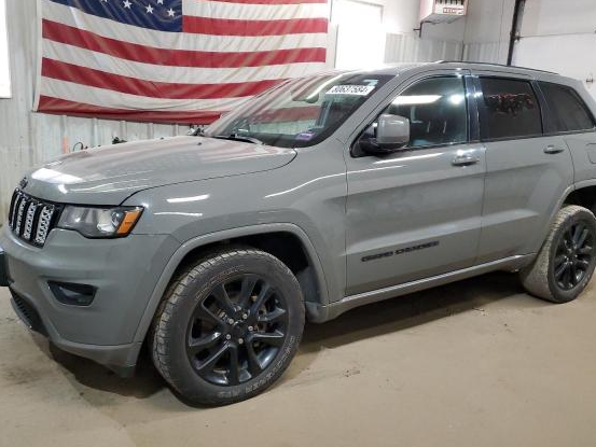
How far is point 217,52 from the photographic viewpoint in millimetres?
6306

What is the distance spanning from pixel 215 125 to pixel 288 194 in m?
1.20

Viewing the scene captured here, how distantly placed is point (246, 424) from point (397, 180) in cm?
143

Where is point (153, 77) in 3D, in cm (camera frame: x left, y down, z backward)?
(163, -165, -596)

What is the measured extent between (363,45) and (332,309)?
234 inches

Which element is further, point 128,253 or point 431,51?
point 431,51

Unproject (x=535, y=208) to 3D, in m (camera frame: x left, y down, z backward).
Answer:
(-1.56, -0.10, -3.51)

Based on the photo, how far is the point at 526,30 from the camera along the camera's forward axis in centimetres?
801

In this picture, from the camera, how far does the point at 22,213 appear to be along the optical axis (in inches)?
96.4

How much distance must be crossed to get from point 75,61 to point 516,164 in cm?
445

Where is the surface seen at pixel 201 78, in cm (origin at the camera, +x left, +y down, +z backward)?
(115, -172, -627)

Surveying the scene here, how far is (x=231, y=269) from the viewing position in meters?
2.36

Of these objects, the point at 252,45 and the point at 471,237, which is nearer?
the point at 471,237

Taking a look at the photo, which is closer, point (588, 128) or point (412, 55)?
point (588, 128)

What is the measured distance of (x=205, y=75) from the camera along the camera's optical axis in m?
6.29

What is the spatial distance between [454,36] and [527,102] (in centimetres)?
585

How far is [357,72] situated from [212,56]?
353 cm

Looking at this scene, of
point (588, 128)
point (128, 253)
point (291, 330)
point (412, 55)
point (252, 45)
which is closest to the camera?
point (128, 253)

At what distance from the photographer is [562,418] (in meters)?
2.51

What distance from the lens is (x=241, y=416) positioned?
7.97 feet

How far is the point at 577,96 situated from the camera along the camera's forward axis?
389 centimetres

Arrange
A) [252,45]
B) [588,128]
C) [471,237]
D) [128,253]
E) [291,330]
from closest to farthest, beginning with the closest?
1. [128,253]
2. [291,330]
3. [471,237]
4. [588,128]
5. [252,45]

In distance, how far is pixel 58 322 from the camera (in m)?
2.21
